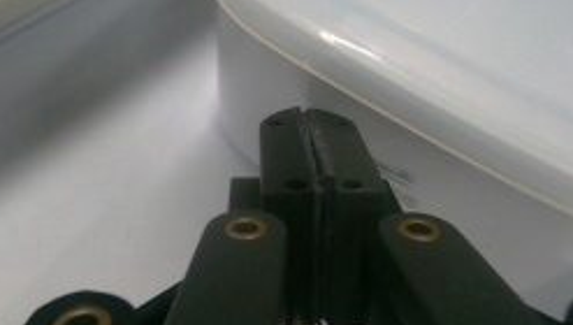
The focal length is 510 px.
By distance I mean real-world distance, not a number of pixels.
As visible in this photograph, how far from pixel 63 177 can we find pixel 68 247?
21mm

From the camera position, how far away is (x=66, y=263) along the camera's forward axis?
126 millimetres

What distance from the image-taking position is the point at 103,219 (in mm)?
134

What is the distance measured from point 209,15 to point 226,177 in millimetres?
68

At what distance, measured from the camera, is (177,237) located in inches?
5.28

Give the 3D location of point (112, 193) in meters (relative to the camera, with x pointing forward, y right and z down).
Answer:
(0.138, -0.048, 0.009)

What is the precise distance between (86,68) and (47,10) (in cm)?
2.7

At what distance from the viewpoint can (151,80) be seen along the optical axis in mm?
161

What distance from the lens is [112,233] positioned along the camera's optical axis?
0.434 feet

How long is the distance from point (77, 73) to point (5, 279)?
68mm

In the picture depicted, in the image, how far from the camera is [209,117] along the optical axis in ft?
0.515

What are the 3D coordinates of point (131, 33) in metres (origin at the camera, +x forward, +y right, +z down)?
(0.170, -0.053, -0.044)

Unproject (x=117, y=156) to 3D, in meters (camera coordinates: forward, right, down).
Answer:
(0.145, -0.049, -0.002)

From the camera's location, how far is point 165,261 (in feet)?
0.428

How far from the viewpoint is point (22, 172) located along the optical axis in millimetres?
138

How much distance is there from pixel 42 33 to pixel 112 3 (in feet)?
0.086

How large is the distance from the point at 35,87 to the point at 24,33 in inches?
0.94

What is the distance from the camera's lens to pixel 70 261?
127 millimetres
